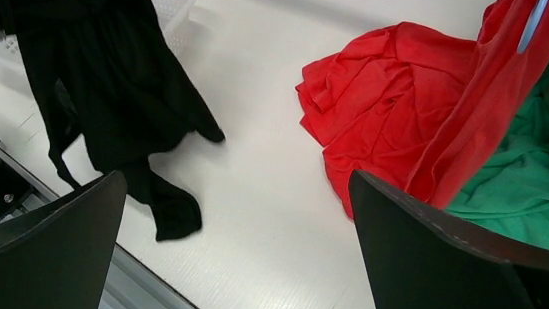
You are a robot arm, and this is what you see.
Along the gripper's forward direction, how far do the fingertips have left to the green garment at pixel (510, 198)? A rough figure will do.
138 mm
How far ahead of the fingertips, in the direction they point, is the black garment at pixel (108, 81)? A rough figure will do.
222 mm
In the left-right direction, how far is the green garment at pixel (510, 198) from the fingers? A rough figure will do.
305 mm to the right
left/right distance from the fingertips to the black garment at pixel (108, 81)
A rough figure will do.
136 mm to the left
